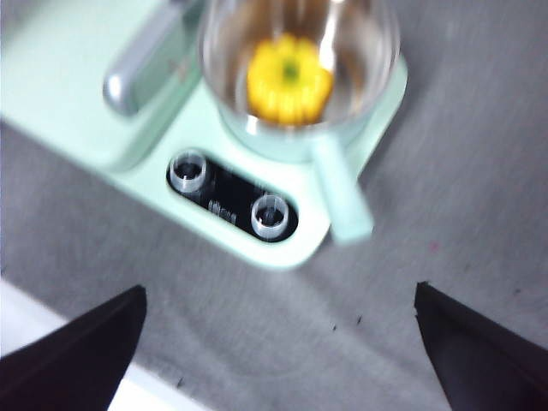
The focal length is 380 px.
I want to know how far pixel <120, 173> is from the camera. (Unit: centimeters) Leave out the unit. 37
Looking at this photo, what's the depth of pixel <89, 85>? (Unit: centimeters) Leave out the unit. 35
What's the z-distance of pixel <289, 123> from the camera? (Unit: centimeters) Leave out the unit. 33
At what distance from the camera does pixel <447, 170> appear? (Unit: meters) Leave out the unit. 0.42
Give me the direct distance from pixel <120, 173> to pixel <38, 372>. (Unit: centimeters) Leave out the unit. 32
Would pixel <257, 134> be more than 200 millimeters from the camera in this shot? Yes.
